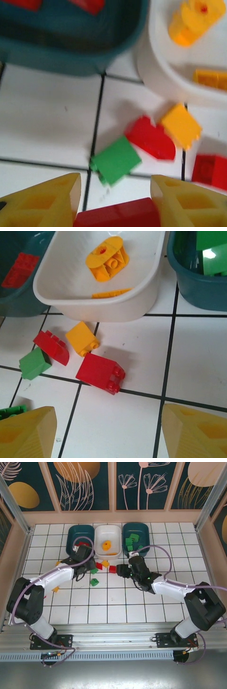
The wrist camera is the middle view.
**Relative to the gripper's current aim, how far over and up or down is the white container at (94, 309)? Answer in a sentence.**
Aiming the tool tip at the white container at (94, 309) without moving forward requires 13 millimetres to the left and 16 millimetres up.

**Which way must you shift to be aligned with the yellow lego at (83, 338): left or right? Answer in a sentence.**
For alignment with the yellow lego at (83, 338), the direction of travel is left.

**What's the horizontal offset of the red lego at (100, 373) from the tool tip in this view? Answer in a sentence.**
Seen from the wrist camera, the red lego at (100, 373) is offset from the fingertips by 6 millimetres to the left.

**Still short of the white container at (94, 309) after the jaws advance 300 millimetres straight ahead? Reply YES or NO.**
NO

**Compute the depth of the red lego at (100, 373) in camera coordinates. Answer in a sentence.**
Looking through the camera, the red lego at (100, 373) is about 196 millimetres away.

